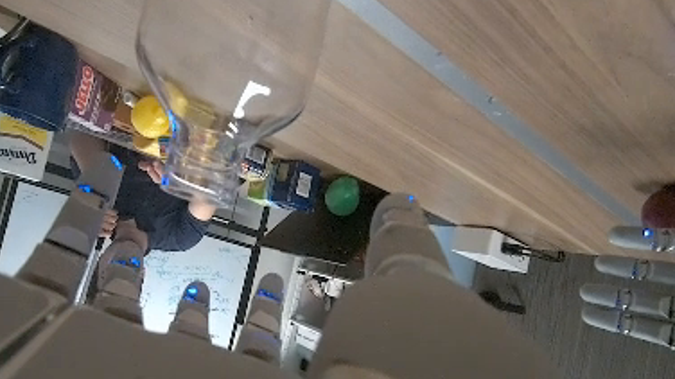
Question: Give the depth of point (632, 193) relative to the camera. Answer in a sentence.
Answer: Its depth is about 17.8 inches.

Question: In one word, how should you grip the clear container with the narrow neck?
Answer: Gently

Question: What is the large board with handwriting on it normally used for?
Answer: Writing notes with erasable markers

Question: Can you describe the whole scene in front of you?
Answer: The view is tilted, with a wood-grain tabletop across the upper part and grey robot fingers with blue lights along the bottom and at the right edge. A clear container is near the top, and boxes, a yellow round item and a green round item are along the table's edge. Beyond the table there is a person in dark clothing, with a whiteboard behind them.

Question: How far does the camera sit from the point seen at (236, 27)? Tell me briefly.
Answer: 4.6 inches from the camera.

